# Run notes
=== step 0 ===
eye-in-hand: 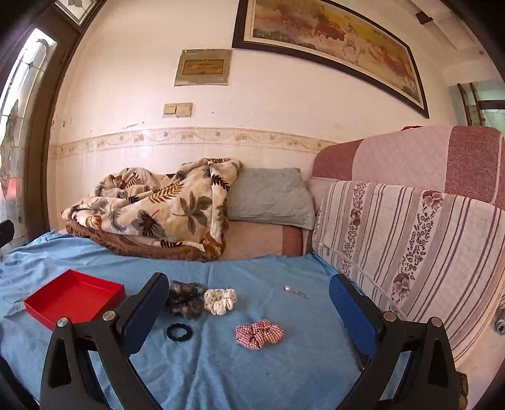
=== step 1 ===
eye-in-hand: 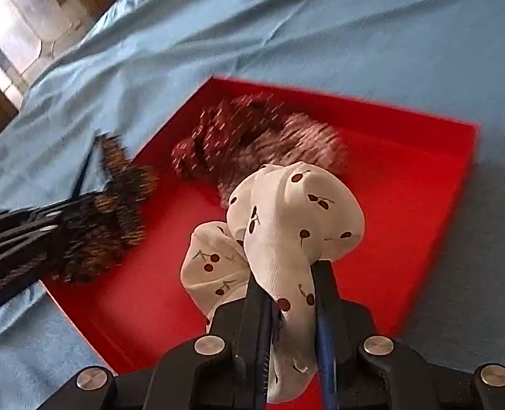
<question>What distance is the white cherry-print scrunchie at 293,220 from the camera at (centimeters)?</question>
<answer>Approximately 11.3 centimeters.</answer>
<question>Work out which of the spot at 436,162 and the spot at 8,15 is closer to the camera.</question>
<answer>The spot at 436,162.</answer>
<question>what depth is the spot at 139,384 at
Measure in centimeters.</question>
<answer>Approximately 7.5 centimeters.</answer>
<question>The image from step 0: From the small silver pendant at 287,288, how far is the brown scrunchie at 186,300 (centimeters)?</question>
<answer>Approximately 29.7 centimeters.</answer>
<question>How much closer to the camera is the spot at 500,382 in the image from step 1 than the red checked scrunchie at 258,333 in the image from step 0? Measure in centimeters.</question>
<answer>26.7 centimeters.</answer>
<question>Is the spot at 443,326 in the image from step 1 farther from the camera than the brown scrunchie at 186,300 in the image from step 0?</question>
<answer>No.</answer>
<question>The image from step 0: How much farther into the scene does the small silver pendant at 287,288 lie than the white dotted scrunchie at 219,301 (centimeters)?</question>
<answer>Approximately 11.6 centimeters.</answer>
